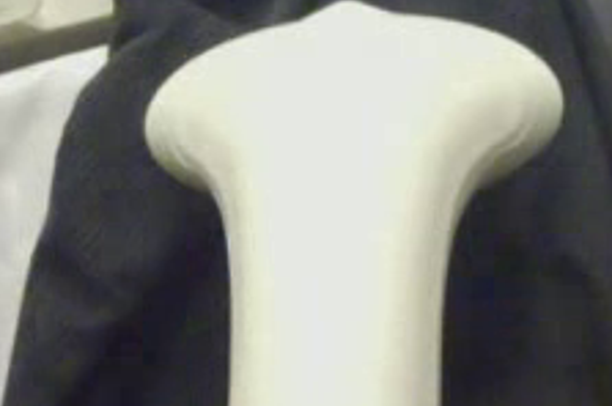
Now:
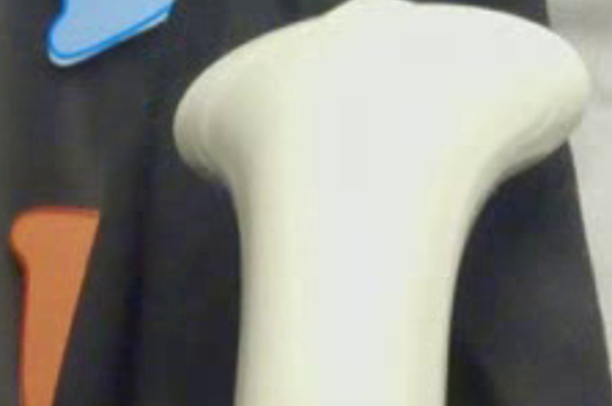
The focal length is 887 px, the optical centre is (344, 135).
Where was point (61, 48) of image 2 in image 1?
out of view
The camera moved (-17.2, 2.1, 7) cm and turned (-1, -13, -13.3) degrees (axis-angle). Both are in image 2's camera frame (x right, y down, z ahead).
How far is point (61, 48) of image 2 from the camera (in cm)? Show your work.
Same point in image 1: out of view, so can't triangulate
Estimated depth ≈ 78.9 cm
